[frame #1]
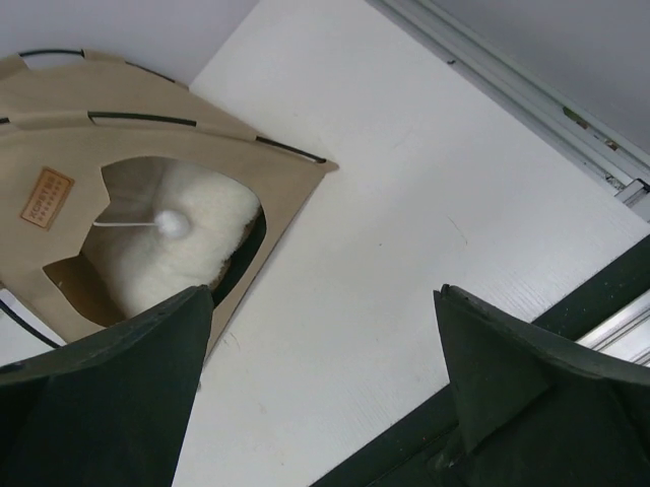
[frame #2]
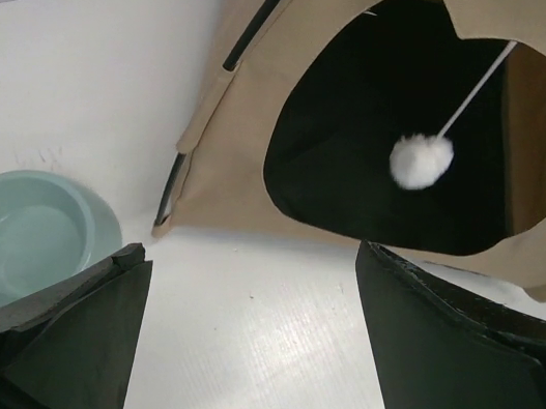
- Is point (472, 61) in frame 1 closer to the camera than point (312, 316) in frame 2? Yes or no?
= no
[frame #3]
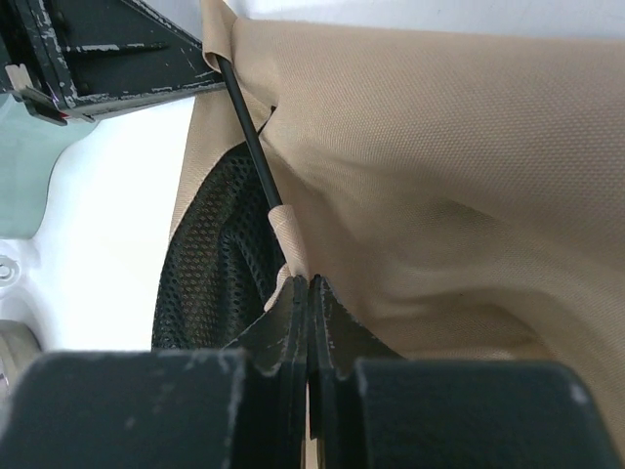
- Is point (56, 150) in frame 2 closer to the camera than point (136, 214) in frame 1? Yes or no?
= yes
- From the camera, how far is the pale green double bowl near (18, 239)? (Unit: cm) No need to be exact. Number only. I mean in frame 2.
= 39
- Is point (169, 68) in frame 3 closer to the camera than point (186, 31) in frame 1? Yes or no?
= yes
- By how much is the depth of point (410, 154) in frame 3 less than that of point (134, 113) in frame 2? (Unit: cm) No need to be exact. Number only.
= 33
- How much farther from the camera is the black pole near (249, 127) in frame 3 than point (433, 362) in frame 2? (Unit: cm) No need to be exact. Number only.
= 9
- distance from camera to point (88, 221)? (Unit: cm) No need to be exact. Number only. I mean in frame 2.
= 37
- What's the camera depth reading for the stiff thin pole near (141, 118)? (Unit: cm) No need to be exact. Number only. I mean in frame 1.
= 40
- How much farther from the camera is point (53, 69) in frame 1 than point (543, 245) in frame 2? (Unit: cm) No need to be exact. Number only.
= 20
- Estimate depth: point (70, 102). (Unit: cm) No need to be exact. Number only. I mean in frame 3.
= 16
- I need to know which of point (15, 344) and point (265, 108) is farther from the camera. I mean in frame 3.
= point (15, 344)
